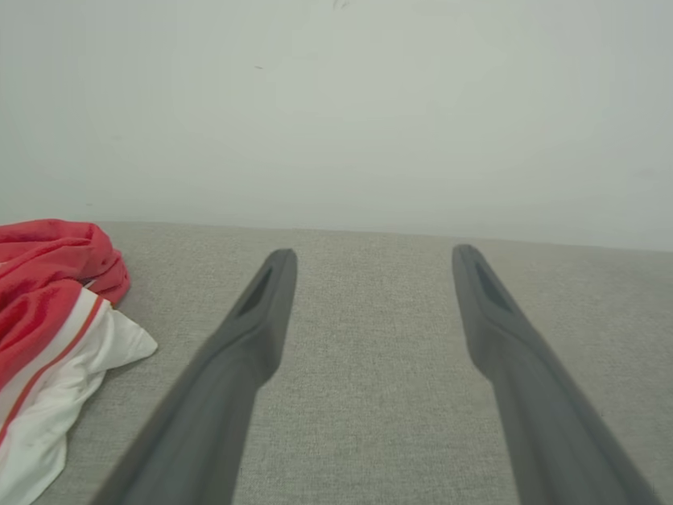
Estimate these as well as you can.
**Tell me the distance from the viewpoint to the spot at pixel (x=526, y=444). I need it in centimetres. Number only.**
6.0

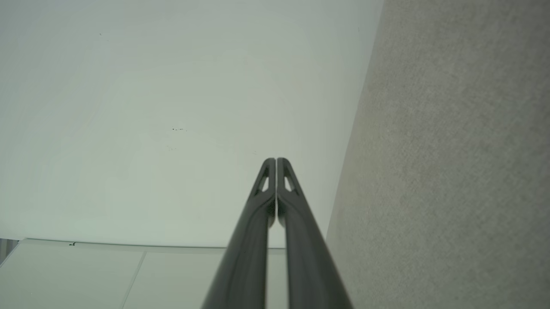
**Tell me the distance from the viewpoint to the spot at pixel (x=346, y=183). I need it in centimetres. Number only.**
42.3

